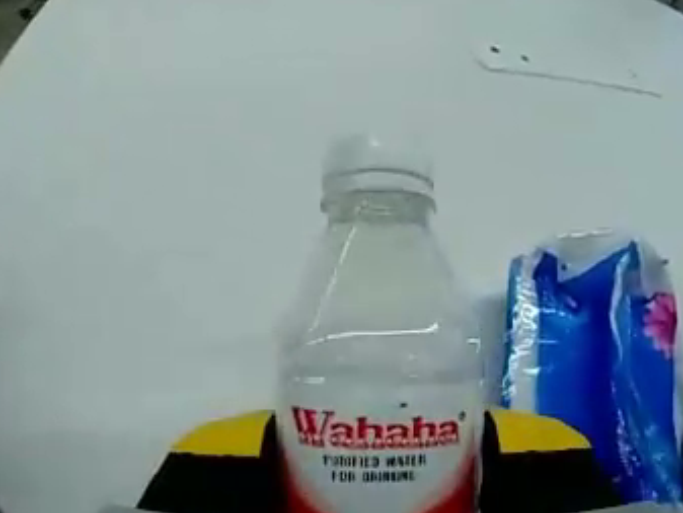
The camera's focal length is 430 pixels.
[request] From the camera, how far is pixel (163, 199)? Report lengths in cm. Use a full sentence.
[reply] The depth of pixel (163, 199) is 21.2 cm.
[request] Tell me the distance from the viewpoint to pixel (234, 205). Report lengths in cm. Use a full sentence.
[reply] The range from the camera to pixel (234, 205) is 21.6 cm.
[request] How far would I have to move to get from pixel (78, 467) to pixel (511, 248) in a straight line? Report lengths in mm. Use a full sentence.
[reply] A string stretched from pixel (78, 467) to pixel (511, 248) would measure 240 mm.
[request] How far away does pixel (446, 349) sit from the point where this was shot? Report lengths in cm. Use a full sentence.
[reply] Pixel (446, 349) has a depth from the camera of 8.6 cm.
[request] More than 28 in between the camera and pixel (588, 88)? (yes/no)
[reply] No.
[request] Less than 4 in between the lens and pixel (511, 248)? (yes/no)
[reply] No.
